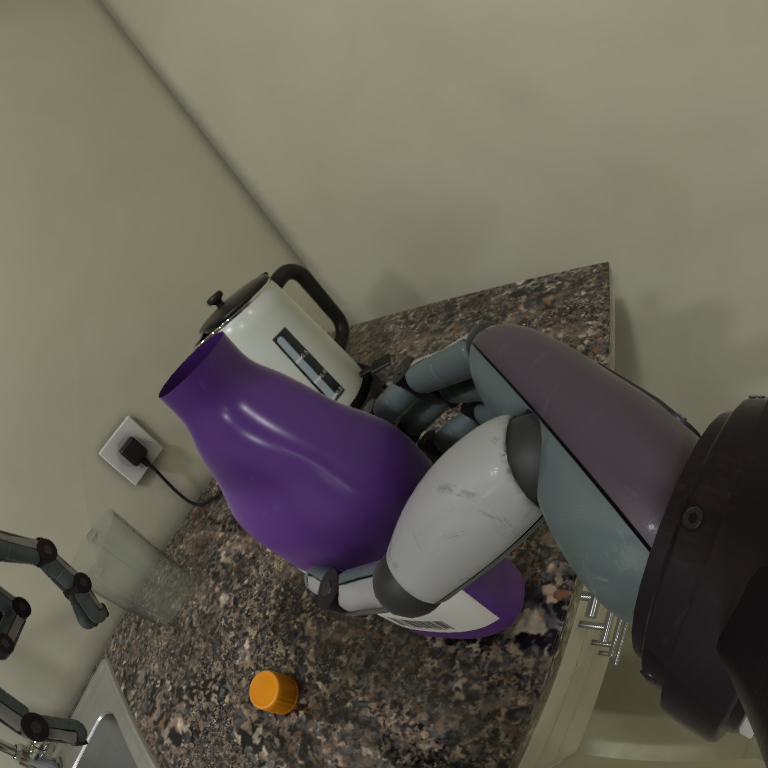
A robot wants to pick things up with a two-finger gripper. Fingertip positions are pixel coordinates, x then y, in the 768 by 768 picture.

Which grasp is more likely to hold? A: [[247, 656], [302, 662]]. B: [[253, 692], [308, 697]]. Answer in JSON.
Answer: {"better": "B", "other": "misses"}

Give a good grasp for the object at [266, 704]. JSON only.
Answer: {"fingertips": [[271, 723], [287, 664]]}

